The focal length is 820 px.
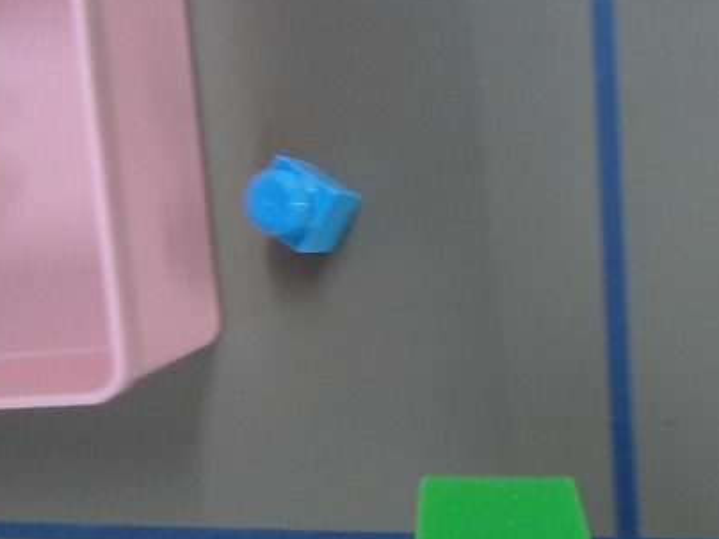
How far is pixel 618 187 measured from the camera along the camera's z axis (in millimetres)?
356

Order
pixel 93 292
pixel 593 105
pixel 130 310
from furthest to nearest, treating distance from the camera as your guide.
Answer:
pixel 93 292 → pixel 593 105 → pixel 130 310

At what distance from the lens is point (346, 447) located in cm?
39.5

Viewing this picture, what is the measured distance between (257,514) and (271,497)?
0.012m

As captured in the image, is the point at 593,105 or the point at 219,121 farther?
the point at 219,121

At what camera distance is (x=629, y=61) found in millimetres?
353

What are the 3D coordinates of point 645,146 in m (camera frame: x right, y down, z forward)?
(0.125, -0.054, 0.352)

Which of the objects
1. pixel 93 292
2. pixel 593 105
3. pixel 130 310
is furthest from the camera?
pixel 93 292

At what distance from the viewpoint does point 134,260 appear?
0.328 meters

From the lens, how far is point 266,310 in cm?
40.4

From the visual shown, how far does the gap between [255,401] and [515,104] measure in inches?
7.41

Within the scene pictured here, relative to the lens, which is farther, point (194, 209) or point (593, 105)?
point (194, 209)

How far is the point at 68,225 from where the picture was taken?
43.0 cm

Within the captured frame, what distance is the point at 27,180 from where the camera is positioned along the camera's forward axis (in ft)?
1.430

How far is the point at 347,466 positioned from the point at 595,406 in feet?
0.395

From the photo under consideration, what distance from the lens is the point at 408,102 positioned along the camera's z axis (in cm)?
38.1

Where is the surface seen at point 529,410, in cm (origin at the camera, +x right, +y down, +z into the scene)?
(7.7, 6.4, 37.0)

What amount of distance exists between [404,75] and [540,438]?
17.8 cm

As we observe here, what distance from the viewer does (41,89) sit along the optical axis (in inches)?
17.00

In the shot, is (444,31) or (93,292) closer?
(444,31)

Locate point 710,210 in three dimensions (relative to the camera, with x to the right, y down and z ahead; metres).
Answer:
(0.152, -0.026, 0.345)

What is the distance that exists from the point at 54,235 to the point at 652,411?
30.4 centimetres

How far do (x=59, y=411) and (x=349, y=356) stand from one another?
15.8 centimetres
